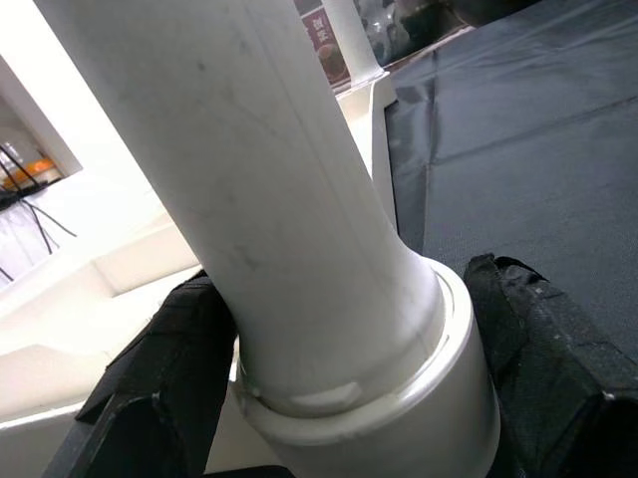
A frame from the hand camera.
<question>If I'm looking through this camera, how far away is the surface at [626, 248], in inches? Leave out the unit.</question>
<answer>5.3</answer>
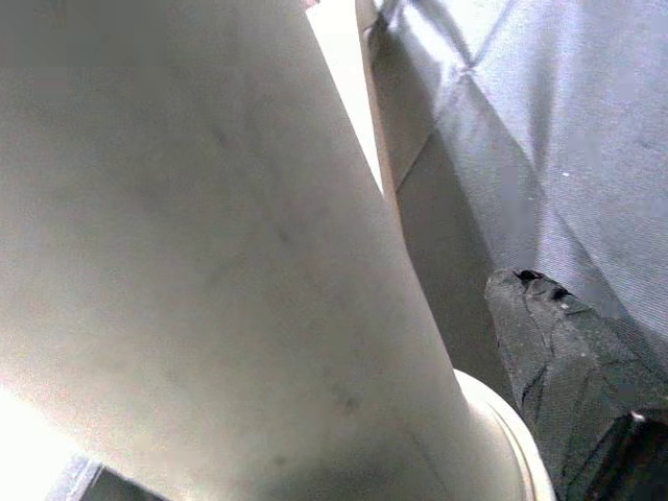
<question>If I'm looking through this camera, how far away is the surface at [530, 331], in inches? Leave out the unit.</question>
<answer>3.1</answer>
